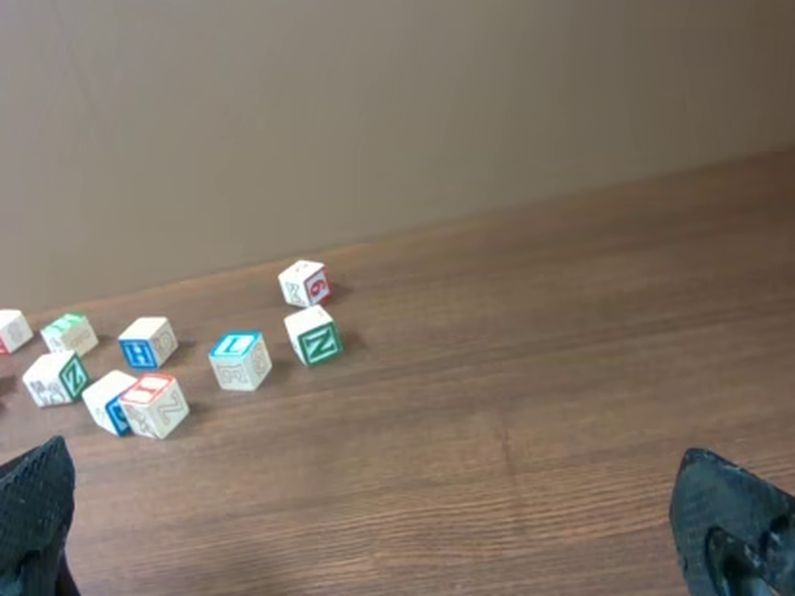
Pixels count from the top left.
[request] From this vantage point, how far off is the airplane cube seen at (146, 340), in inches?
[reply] 19.2 in
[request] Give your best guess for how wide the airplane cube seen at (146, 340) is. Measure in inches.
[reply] 1.7 in
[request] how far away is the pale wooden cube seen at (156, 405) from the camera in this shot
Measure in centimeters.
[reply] 41.2 cm
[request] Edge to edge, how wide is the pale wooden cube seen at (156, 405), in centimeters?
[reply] 4.0 cm
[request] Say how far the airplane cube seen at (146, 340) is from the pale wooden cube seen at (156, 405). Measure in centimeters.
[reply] 9.0 cm
